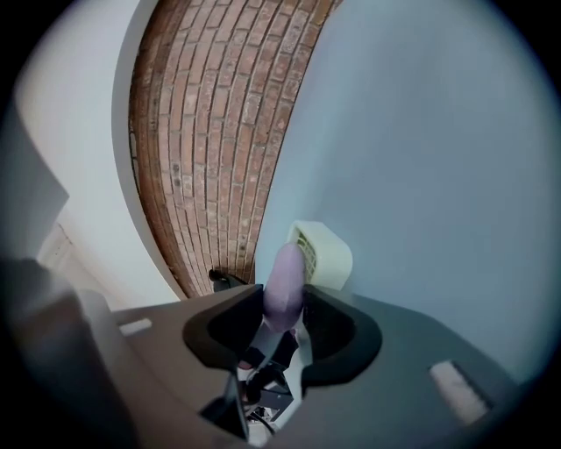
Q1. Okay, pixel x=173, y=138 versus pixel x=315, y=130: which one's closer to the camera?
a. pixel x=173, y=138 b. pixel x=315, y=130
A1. b

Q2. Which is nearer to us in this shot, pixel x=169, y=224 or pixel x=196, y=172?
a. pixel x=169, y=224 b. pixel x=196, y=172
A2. b

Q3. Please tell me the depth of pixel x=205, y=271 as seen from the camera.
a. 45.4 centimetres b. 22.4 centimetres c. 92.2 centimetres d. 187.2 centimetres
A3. c

